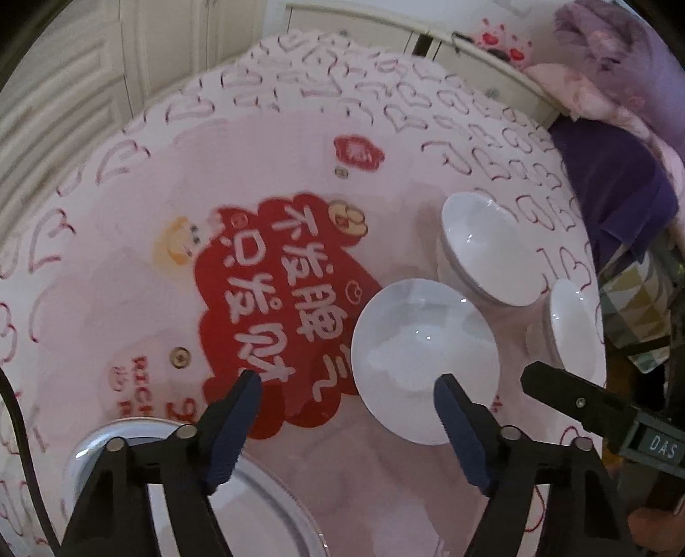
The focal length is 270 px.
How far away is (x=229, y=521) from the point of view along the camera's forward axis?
12.2 cm

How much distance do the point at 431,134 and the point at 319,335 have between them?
0.345 m

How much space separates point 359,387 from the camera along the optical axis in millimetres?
187

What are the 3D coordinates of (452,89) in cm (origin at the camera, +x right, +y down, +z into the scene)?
(26.7, -47.1, 54.4)

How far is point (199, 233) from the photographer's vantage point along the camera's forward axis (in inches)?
8.90

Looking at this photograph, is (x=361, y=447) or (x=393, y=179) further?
(x=393, y=179)

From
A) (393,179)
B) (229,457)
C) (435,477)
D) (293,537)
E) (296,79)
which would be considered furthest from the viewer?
(296,79)

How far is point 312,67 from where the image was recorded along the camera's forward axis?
1.430ft

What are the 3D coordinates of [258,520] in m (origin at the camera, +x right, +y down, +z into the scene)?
(-0.056, 0.156, 0.127)

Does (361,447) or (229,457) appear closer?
(229,457)

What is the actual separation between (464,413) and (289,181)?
10.03 inches

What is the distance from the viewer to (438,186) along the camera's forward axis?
31.2cm

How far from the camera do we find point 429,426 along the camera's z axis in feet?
0.594

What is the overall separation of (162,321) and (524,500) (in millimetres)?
232

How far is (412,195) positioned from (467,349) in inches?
6.70

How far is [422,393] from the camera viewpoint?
0.640 ft

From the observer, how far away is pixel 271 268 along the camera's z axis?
22.2 centimetres

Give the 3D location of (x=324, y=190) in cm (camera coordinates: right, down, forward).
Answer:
(-1.8, -8.7, 27.0)

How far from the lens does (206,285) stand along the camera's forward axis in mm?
205

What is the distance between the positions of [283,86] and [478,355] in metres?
0.465

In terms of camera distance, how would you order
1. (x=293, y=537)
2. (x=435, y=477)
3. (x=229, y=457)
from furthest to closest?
(x=435, y=477), (x=293, y=537), (x=229, y=457)

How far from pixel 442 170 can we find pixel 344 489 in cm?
35.8

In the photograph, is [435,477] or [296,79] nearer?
[435,477]
